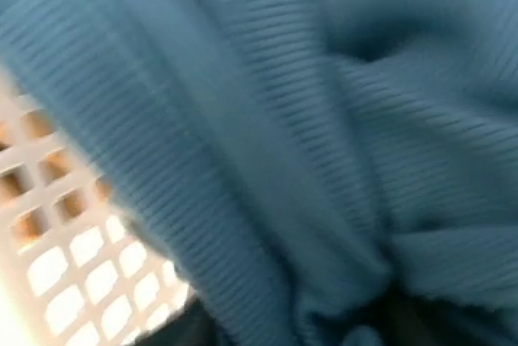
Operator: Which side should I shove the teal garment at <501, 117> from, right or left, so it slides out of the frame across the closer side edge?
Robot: Left
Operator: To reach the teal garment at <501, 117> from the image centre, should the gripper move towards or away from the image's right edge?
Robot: Towards
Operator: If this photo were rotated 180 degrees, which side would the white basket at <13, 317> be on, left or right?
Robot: Right
